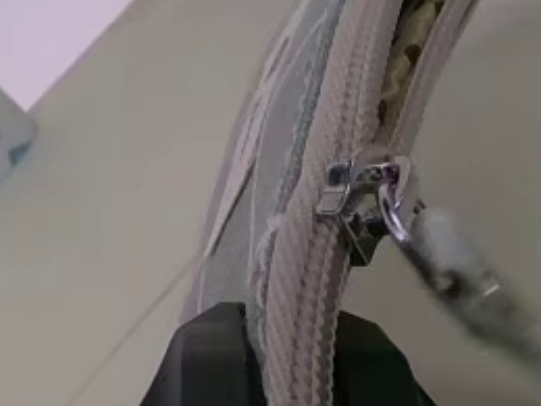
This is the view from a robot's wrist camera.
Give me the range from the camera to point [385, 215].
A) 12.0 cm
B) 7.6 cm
B) 7.6 cm
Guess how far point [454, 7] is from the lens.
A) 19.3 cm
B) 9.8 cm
B) 9.8 cm
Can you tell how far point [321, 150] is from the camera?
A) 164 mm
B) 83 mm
B) 83 mm
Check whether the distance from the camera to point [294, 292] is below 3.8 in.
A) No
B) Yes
B) Yes
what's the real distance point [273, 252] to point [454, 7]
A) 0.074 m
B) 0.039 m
B) 0.039 m
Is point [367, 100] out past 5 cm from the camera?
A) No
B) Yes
B) Yes
